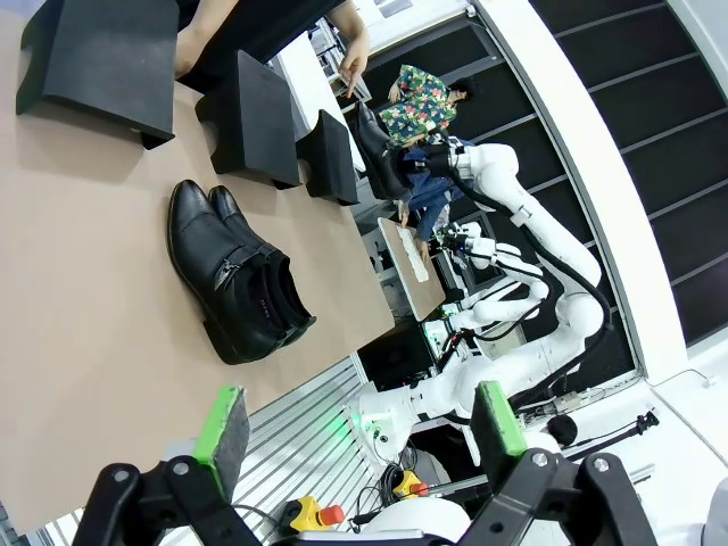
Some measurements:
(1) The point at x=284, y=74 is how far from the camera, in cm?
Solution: Roughly 124.5 cm
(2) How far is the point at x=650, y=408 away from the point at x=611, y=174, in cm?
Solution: Roughly 264.4 cm
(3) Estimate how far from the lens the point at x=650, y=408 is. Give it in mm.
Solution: Roughly 3423 mm
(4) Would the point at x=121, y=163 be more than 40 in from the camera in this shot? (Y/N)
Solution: N
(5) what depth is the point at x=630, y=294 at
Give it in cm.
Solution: Roughly 406.4 cm
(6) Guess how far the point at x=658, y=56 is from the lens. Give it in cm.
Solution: Roughly 356.3 cm
